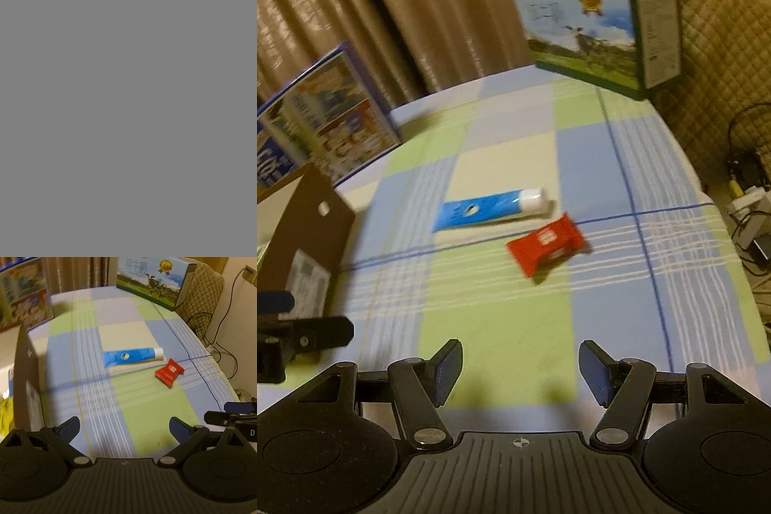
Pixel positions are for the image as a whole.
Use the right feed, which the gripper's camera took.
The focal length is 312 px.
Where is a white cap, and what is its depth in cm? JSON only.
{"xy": [533, 201], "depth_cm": 31.0}
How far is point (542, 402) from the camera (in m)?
0.23
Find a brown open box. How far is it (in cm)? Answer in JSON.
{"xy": [310, 234], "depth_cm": 32.8}
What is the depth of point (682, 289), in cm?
24.5
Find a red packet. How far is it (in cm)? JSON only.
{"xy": [547, 248], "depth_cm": 27.9}
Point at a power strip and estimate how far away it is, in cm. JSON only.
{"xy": [763, 203], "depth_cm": 45.7}
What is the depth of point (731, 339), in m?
0.21
